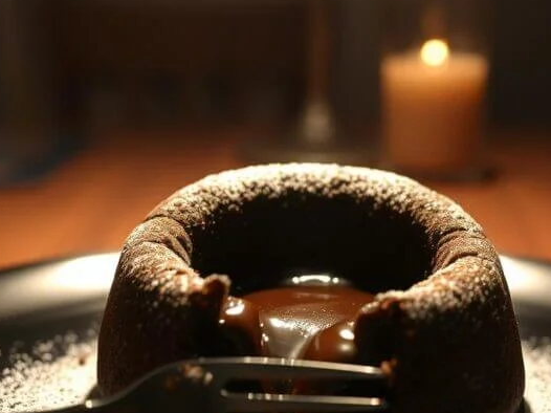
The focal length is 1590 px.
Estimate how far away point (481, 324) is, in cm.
30.4
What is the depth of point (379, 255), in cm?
33.9
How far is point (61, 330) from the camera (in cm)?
34.4
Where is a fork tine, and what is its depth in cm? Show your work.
Pixel: (288, 370)
Edges: (196, 362), (384, 374)
Span in the image = √((384 - 196)² + (374 - 362)²) = 188 px
True span ≈ 3.4 cm
Distance from the camera = focal length · true span / span in the image = 1590 · 3.4 / 188 = 28.8 cm
